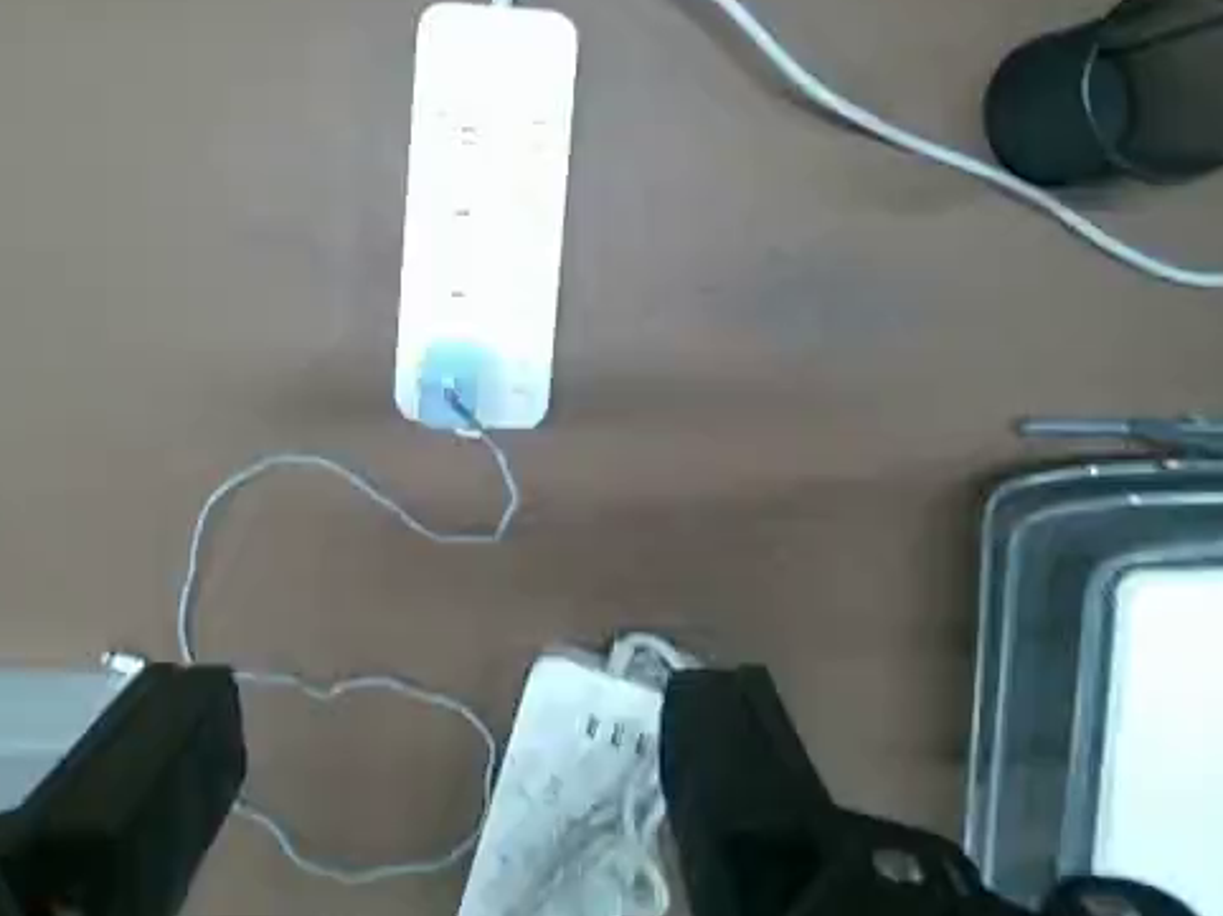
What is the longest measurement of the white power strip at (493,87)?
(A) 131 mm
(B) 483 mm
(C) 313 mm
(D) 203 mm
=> D
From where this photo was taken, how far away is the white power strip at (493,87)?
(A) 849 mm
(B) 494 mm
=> B
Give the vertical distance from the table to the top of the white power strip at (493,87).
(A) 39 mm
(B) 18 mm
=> B
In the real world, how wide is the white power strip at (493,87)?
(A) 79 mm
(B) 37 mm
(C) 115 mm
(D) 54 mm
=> A
